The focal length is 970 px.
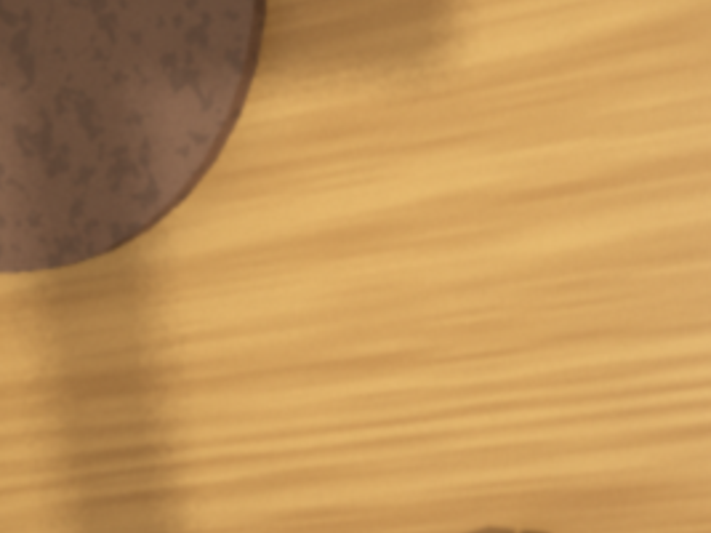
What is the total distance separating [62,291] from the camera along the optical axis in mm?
173

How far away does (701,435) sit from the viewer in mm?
135

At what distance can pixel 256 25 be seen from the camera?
151mm

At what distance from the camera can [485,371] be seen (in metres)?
0.15

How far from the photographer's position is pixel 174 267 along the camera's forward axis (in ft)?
0.54
